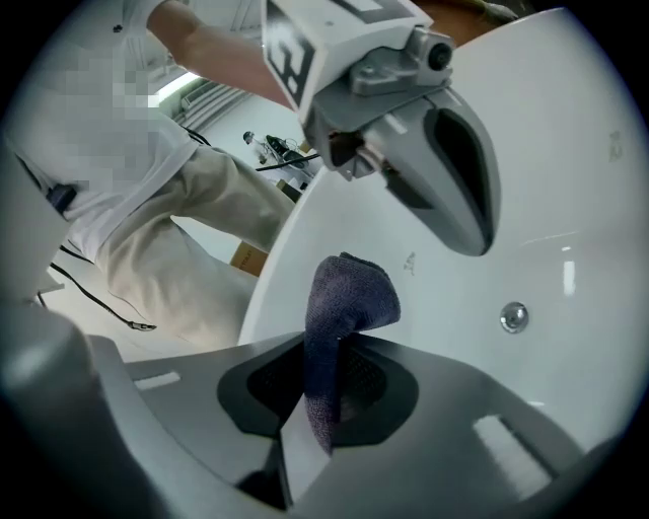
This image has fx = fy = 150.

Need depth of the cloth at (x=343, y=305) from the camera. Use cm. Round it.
approx. 9 cm
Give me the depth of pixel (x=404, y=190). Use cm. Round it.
approx. 8 cm
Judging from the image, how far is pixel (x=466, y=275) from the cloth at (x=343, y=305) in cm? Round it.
approx. 31 cm
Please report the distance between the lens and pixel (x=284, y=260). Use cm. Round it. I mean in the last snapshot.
approx. 17 cm
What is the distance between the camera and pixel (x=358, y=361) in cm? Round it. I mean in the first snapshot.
approx. 7 cm
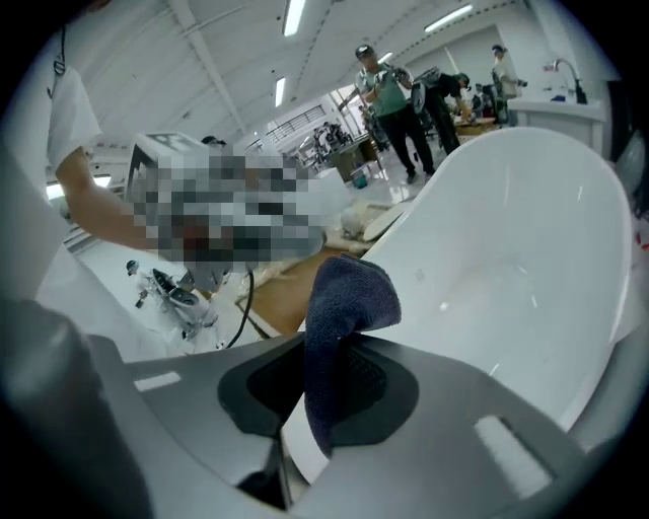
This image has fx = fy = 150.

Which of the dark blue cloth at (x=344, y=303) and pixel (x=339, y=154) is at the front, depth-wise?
the dark blue cloth at (x=344, y=303)
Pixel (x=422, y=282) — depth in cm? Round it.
approx. 57 cm
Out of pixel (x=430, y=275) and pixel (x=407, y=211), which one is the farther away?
pixel (x=430, y=275)
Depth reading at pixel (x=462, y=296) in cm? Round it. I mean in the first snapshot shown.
approx. 24 cm
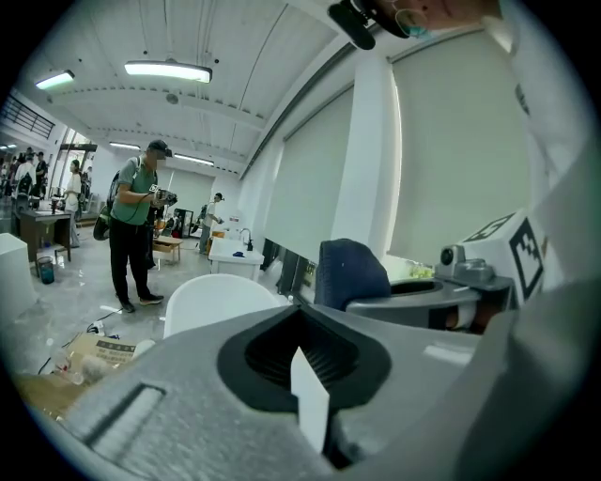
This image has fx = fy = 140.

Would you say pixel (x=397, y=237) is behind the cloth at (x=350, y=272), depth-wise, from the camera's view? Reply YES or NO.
YES
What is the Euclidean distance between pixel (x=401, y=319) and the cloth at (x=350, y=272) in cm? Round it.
approx. 5 cm
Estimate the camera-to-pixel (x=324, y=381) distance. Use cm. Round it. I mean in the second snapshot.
approx. 9 cm
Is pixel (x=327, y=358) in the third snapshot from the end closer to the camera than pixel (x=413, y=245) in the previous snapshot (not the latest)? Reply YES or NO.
YES
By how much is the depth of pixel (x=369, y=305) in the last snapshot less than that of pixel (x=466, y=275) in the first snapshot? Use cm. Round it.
15 cm
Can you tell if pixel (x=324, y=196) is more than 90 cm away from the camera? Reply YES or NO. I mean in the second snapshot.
YES
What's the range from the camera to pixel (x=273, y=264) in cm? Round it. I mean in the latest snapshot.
approx. 191 cm
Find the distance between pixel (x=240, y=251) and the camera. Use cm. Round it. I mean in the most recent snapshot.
approx. 152 cm
